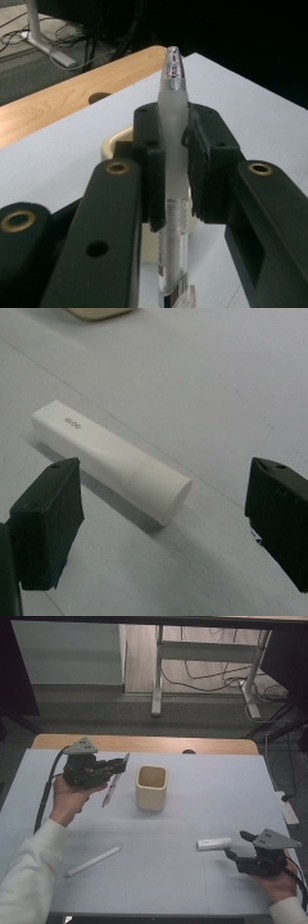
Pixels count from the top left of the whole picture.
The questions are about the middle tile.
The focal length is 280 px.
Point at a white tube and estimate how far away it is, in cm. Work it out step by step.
Pixel: (108, 458)
Edge pixels: (95, 477), (123, 439)
Size in pixels = sqrt((123 - 95)^2 + (477 - 439)^2) = 47 px
Real size: about 2.4 cm
Depth = focal length * real size / size in pixels = 280 * 2.4 / 47 = 14.3 cm
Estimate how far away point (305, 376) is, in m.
0.231
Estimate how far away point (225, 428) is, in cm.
18.3
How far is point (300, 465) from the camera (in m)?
0.168
